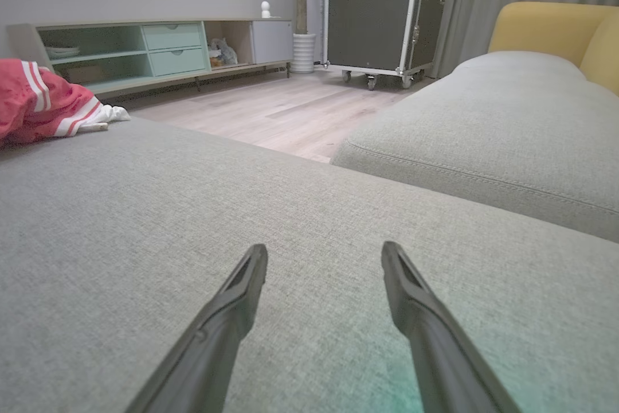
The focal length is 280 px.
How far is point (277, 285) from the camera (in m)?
0.13
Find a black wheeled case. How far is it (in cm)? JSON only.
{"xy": [377, 34], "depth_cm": 216.6}
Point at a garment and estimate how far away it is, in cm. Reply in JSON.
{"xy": [22, 103], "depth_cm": 26.1}
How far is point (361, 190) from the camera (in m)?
0.23
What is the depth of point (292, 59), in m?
2.77
